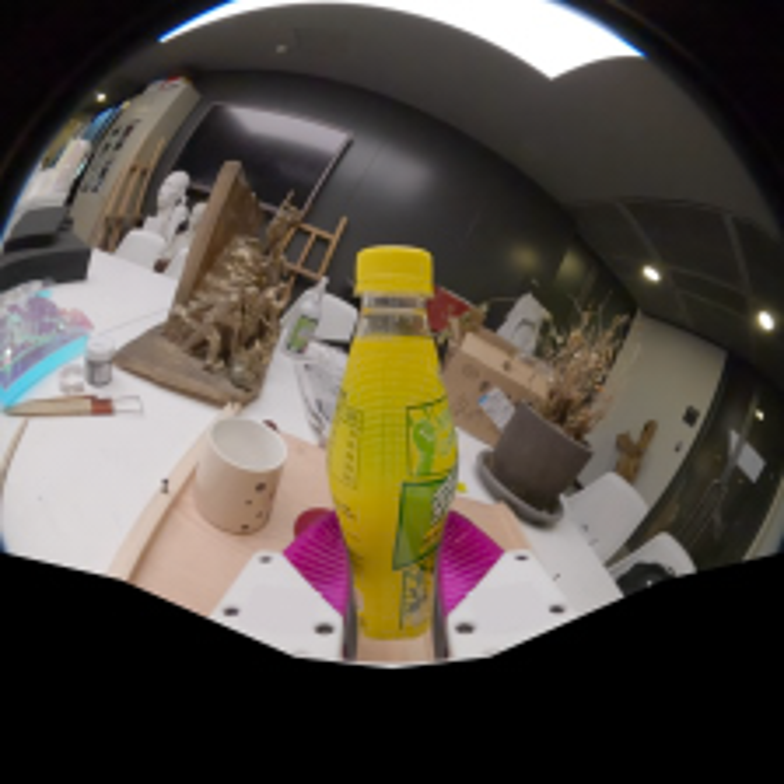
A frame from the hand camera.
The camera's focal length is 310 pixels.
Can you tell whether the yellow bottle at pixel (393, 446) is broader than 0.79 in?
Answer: Yes.
